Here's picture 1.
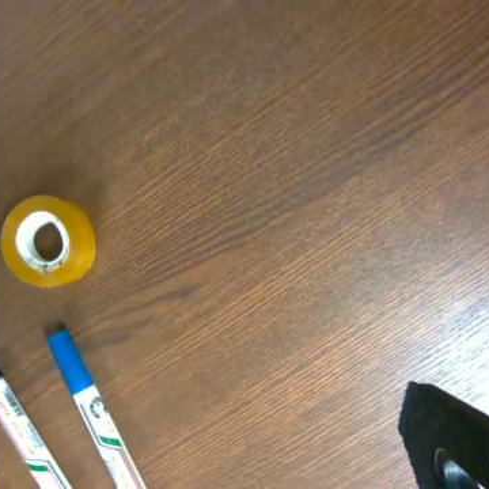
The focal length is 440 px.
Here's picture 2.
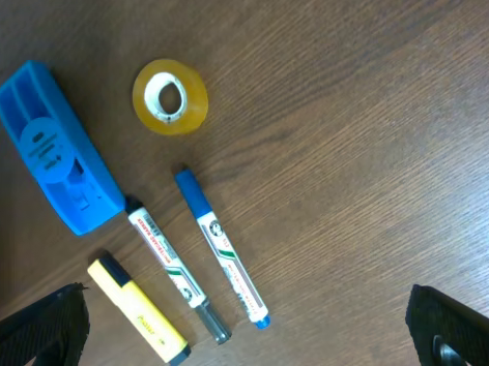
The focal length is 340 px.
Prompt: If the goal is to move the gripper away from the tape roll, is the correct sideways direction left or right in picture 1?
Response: Right.

